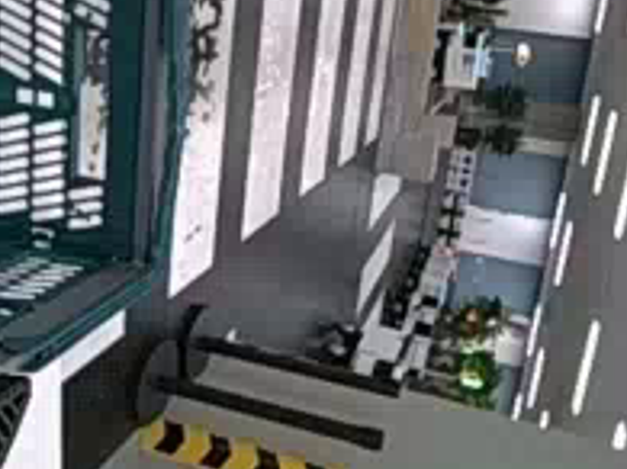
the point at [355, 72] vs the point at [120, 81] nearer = the point at [120, 81]
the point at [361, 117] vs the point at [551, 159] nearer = the point at [361, 117]
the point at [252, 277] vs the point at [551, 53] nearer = the point at [252, 277]
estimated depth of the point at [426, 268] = 40 feet
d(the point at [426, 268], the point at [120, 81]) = 39 feet
